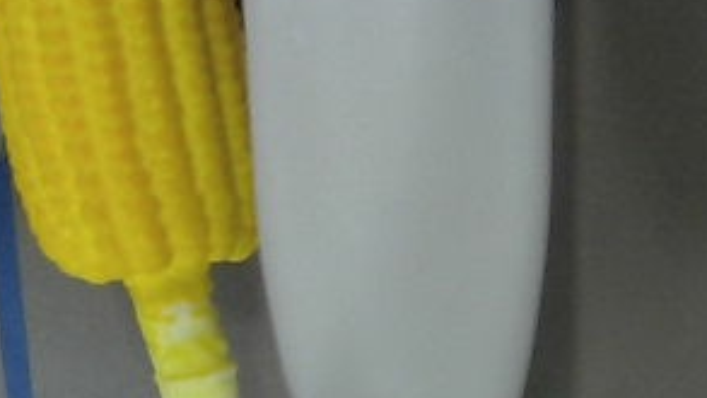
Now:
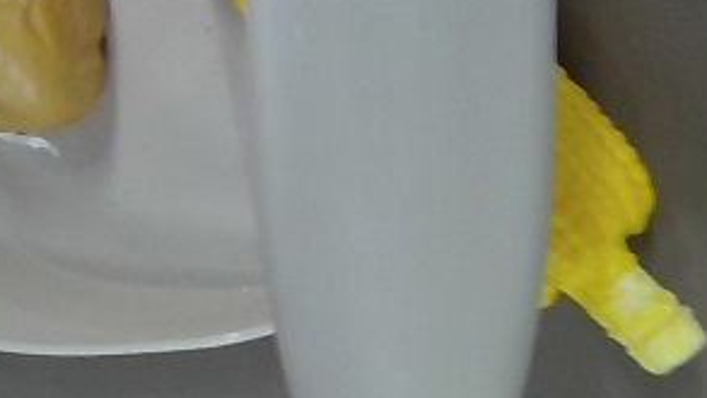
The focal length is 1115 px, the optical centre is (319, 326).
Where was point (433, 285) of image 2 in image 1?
moved
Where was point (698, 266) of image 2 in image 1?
hidden
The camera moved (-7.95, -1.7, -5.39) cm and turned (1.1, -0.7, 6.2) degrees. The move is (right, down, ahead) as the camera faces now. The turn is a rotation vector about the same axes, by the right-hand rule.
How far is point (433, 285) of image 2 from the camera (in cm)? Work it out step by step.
In image 1: it moved, so can't triangulate
Depth by eye ≈ 10.8 cm
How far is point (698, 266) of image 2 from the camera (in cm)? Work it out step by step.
In image 1: hidden, so can't triangulate
Depth by eye ≈ 27.6 cm
